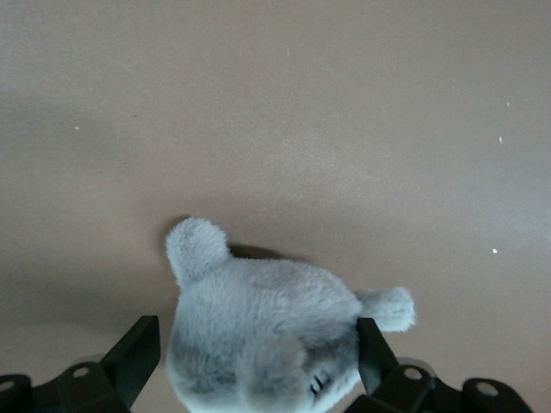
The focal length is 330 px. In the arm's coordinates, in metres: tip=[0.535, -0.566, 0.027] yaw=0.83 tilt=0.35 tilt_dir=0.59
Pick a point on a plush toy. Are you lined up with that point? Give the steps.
Plush toy: at (264, 339)
Going straight down, the gripper lands at: (257, 336)
Offset right in the image ≈ -0.004 m
Offset up in the image ≈ 0.014 m
Image right, in the arm's axes = (cos(yaw), sin(yaw)) = (cos(0.83), sin(0.83)) = (0.675, 0.738)
Image up, in the arm's axes = (-sin(yaw), cos(yaw)) = (-0.738, 0.675)
Move = offset right * image right + offset up * image up = -0.004 * (0.675, 0.738) + 0.014 * (-0.738, 0.675) = (-0.013, 0.006) m
New position = tip + move = (0.535, -0.566) + (-0.013, 0.006) = (0.522, -0.560) m
Length of the move = sqrt((-0.013)^2 + 0.006^2) = 0.014 m
Lined up (within 0.02 m)? 0.014 < 0.02, so yes
